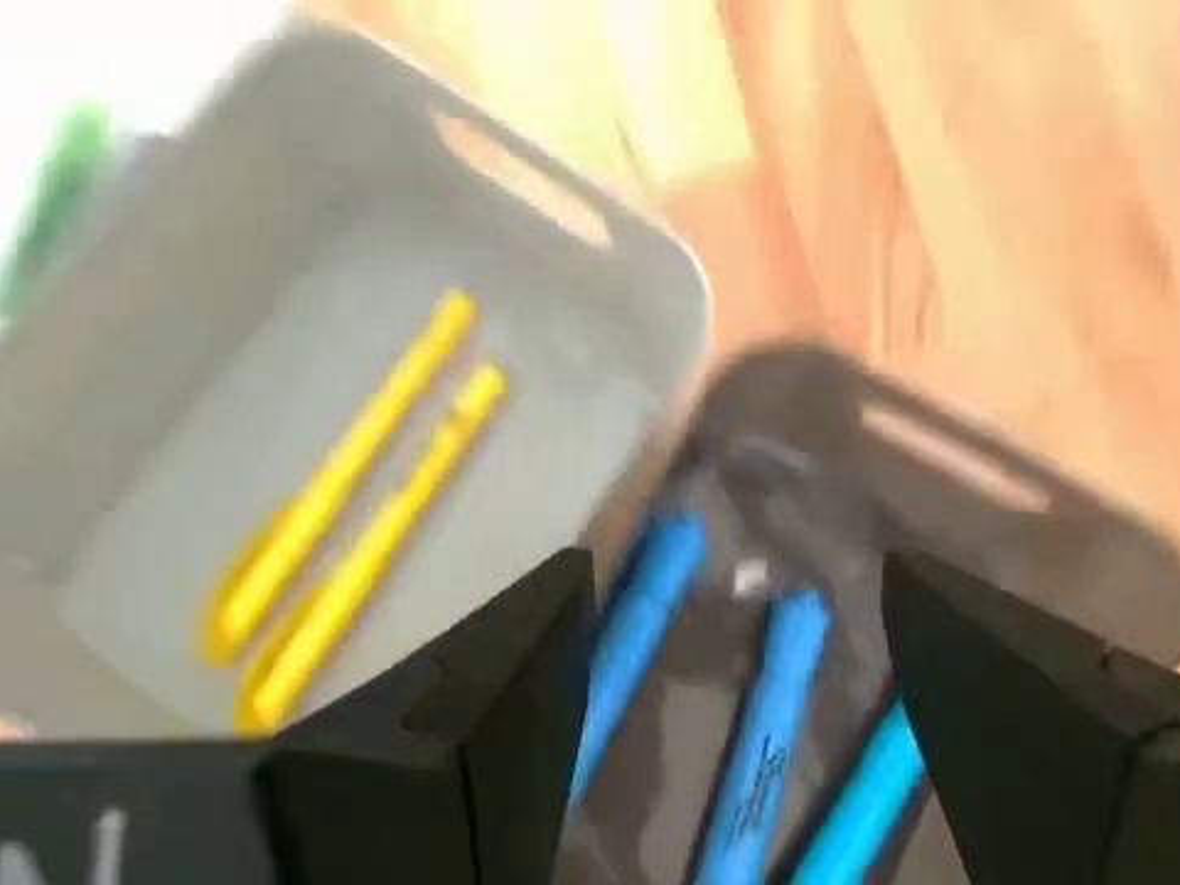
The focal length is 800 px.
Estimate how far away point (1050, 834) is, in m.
0.069
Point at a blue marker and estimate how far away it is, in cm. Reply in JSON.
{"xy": [888, 773], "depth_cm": 24.2}
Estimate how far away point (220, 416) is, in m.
0.253
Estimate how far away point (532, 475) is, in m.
0.260
